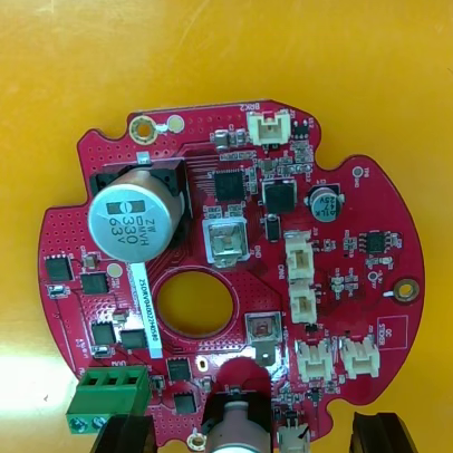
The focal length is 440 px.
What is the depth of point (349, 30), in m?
0.096
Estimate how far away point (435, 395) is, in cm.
13.3
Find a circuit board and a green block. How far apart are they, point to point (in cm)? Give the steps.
Circuit board: at (317, 282), depth ≈ 10.2 cm
Green block: at (95, 396), depth ≈ 10.2 cm
Gap in the image plane ≈ 5.8 cm
Depth gap = 10.2 − 10.2 = 0.0 cm
Distance = √(gap in the image plane² + depth gap²) = √(5.8² + 0.0²) = 5.8 cm
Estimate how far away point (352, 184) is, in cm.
9.4
